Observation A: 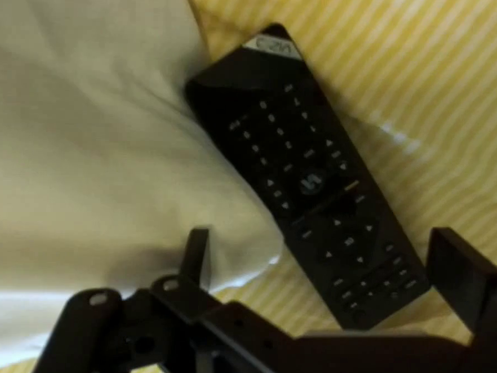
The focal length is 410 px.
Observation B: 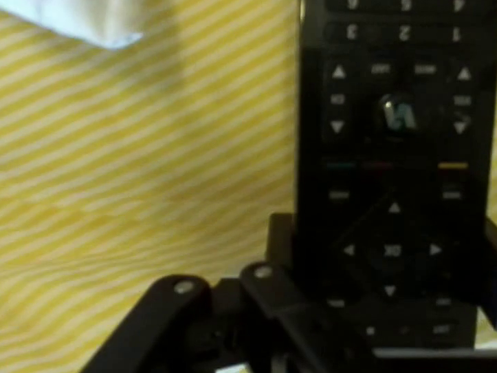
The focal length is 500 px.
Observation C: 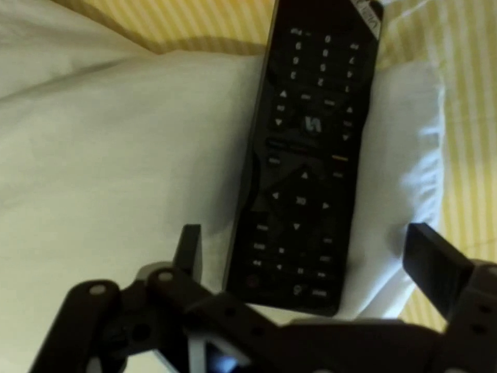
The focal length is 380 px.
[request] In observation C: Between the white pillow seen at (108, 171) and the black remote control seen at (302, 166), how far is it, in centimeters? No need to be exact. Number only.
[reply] 9
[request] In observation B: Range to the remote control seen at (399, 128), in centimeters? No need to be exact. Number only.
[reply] 13
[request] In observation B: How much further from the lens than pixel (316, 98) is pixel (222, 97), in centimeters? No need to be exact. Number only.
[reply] 11
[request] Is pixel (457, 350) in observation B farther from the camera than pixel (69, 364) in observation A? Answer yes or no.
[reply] Yes.
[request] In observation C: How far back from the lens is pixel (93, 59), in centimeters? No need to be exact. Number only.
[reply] 20
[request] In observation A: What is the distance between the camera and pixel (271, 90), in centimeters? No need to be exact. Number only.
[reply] 19
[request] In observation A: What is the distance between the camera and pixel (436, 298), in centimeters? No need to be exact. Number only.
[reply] 23
